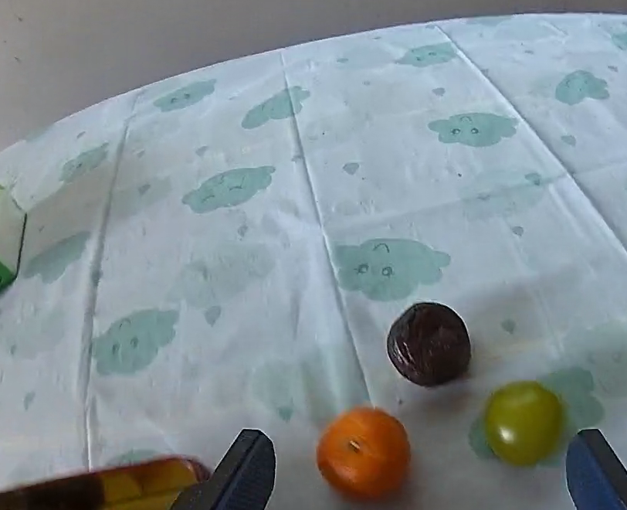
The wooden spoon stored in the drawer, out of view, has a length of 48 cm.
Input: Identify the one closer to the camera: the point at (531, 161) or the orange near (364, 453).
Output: the orange near (364, 453)
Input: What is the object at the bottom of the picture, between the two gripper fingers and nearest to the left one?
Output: An orange citrus fruit
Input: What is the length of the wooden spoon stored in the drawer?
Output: The wooden spoon stored in the drawer is 48 cm long.
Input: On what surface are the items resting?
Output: A pale tablecloth with a cloud pattern
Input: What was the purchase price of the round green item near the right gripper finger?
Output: The photo cannot show that.
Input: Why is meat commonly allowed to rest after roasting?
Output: Resting allows the juices to redistribute, so that less liquid is lost when the meat is carved.
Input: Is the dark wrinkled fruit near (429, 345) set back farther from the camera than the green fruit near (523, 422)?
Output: yes
